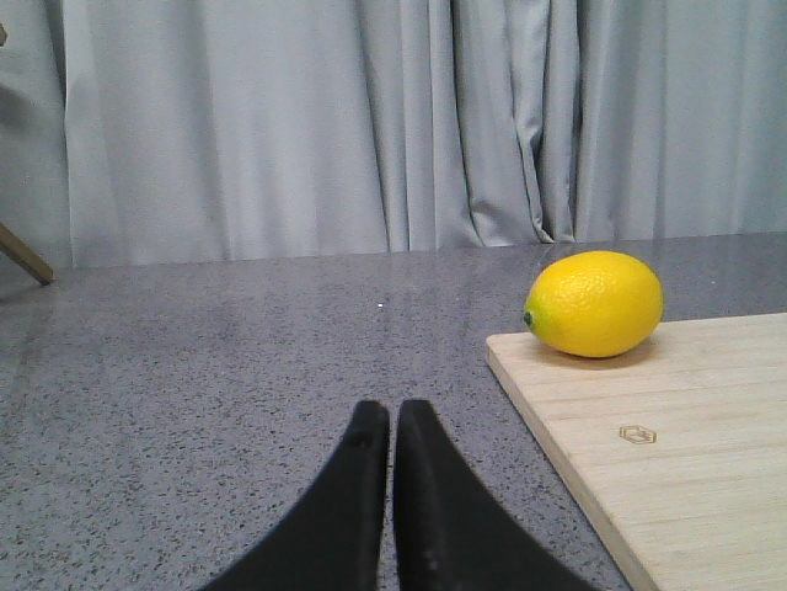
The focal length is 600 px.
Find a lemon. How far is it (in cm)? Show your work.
Pixel: (593, 304)
Opposite edges: (525, 304), (663, 304)
Apparent size = 663 − 525 = 138 px
Actual size ≈ 8.1 cm
Depth = focal length × actual size ÷ apparent size = 600 × 8.1 ÷ 138 = 35.2 cm
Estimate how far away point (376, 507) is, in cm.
7.9
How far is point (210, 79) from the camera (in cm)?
71.1
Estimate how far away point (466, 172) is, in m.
0.741
